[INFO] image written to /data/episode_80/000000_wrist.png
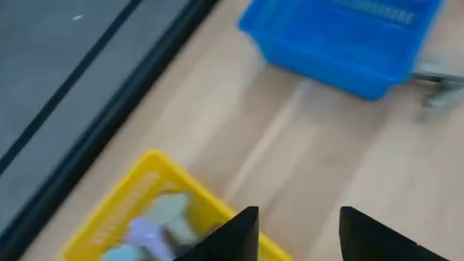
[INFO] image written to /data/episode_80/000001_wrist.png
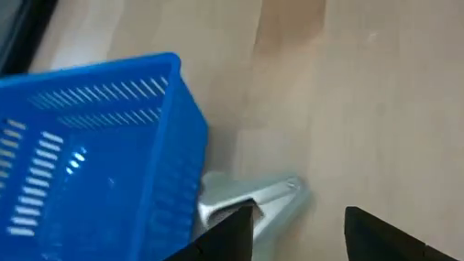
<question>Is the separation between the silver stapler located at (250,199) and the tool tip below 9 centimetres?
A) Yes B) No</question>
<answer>A</answer>
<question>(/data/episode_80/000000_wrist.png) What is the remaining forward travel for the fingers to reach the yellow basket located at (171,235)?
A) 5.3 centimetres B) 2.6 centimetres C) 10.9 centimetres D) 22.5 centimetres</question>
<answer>C</answer>
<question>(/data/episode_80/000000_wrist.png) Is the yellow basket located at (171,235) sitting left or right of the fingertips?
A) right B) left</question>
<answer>B</answer>
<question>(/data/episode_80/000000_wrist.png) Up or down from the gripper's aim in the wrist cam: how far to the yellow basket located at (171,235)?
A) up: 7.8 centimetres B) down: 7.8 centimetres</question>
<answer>B</answer>
